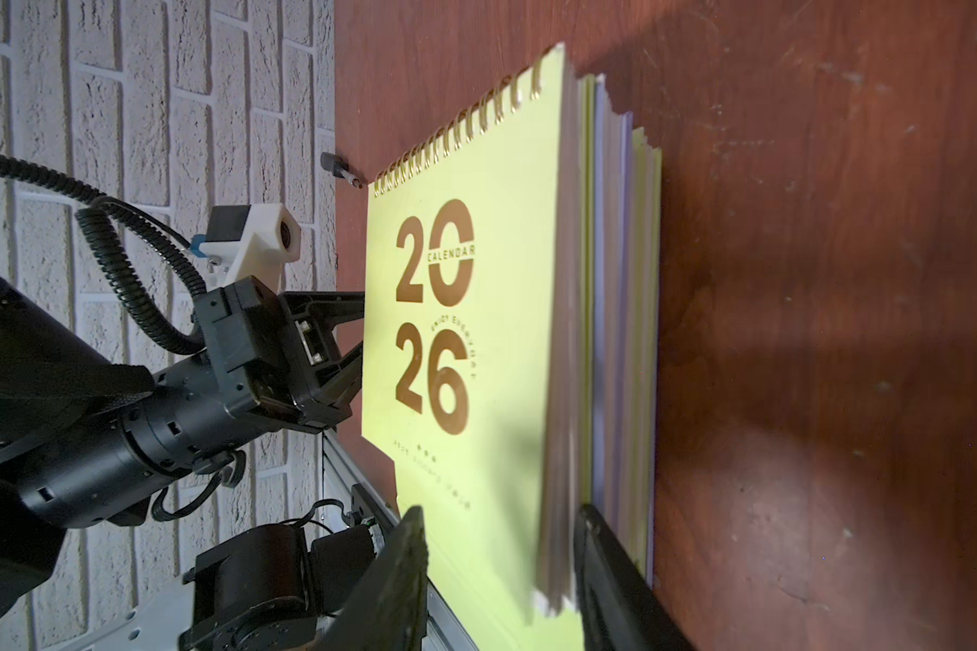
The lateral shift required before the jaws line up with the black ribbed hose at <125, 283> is 0.181 m to the left.
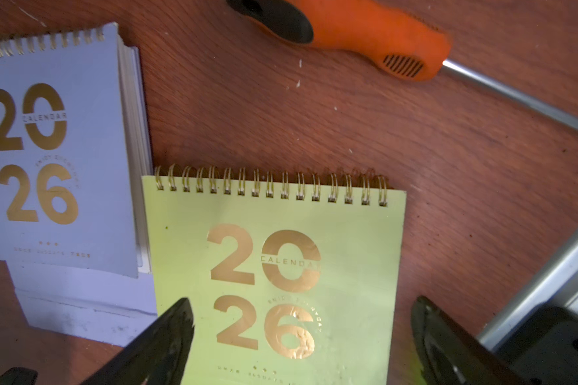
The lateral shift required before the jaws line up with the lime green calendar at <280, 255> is 0.015 m to the left.
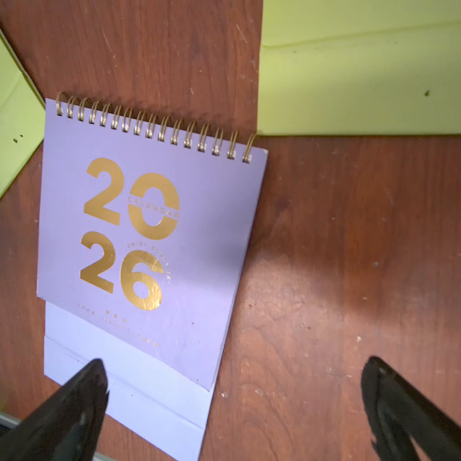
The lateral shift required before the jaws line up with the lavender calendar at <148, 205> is 0.056 m to the left.
